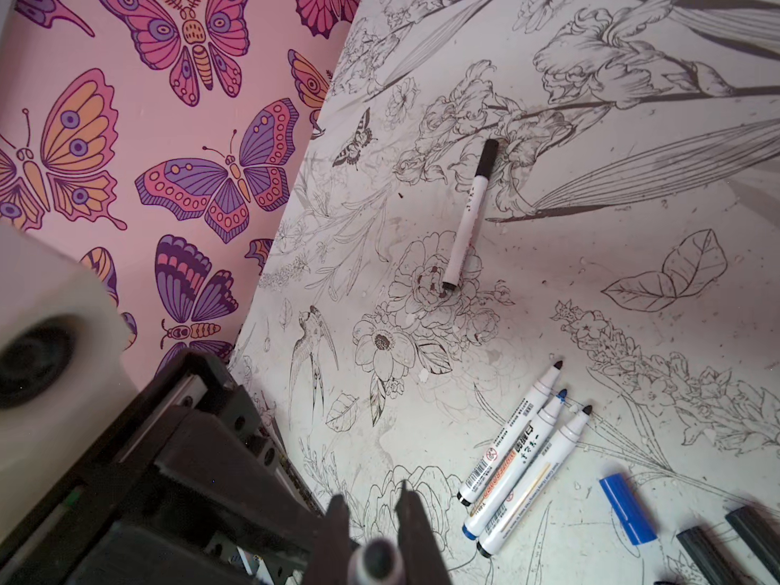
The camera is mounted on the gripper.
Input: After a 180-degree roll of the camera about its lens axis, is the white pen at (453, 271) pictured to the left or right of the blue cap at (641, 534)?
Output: Right
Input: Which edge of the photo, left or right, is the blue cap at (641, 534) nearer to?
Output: Right
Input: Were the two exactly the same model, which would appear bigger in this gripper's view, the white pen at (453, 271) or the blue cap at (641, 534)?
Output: The blue cap
